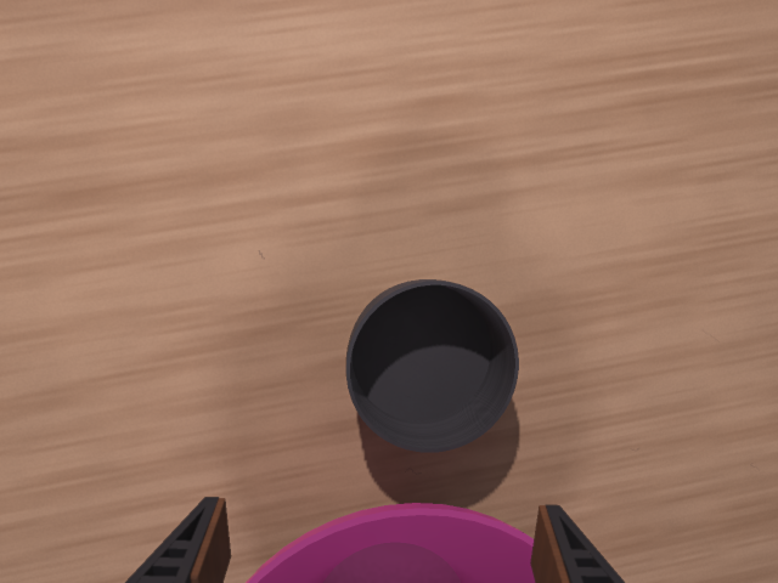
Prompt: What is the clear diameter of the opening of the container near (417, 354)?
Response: 2.0 inches

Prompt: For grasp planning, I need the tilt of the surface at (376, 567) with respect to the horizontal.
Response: 0 degrees

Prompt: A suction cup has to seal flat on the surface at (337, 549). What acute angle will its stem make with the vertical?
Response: 45 degrees

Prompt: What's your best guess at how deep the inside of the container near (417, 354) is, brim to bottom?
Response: 0.8 inches

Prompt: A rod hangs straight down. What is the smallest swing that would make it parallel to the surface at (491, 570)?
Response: 44 degrees

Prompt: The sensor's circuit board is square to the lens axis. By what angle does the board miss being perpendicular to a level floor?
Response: 80 degrees

